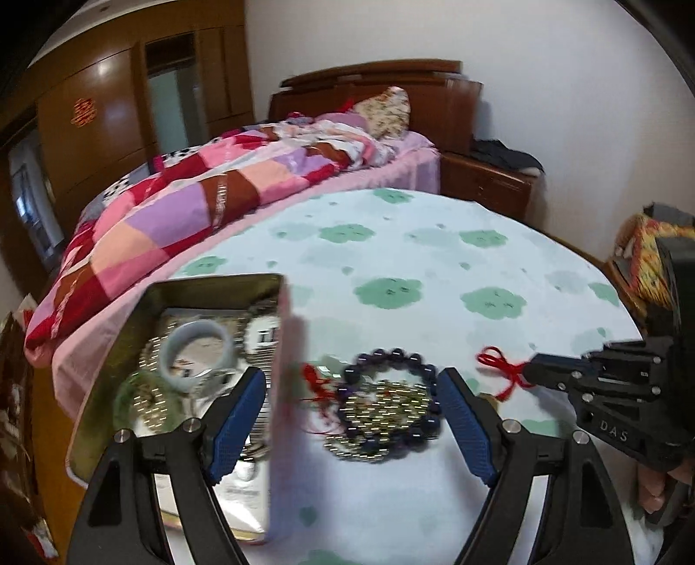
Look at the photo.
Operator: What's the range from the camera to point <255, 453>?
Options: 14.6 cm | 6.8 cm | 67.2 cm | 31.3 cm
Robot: 14.6 cm
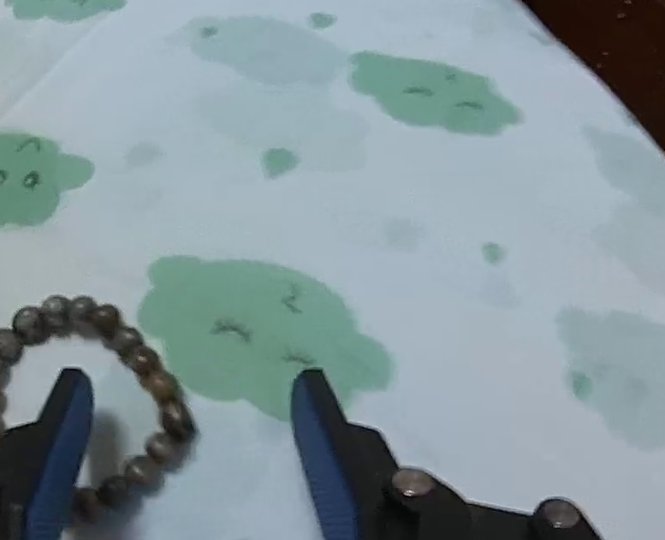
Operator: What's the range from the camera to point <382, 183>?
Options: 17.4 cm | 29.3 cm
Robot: 17.4 cm
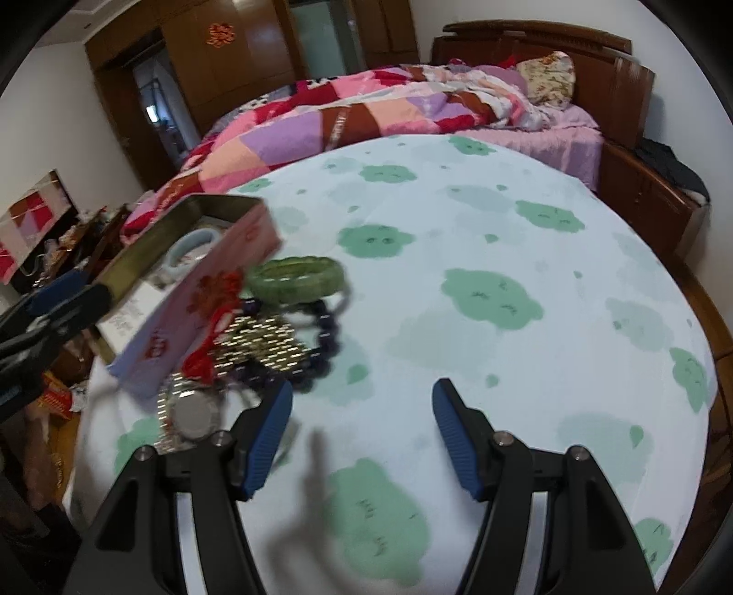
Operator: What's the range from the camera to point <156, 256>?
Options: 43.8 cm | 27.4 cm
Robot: 27.4 cm
